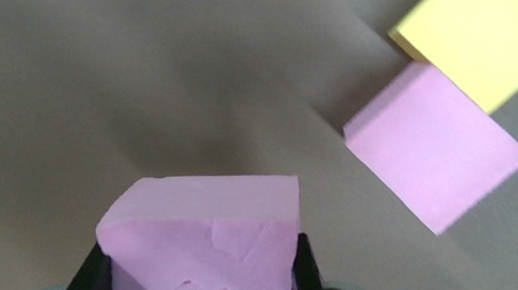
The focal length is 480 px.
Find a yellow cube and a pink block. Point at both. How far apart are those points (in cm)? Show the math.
Yellow cube: at (496, 21), depth ≈ 22.4 cm
Pink block: at (422, 135), depth ≈ 23.5 cm
Difference in the image plane ≈ 6.4 cm
Depth difference = 23.5 − 22.4 = 1.1 cm
Straight-line distance = √(difference in the image plane² + depth difference²) = √(6.4² + 1.1²) = 6.5 cm
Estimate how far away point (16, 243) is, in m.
0.353
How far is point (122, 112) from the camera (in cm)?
33.0
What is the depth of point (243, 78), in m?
0.310
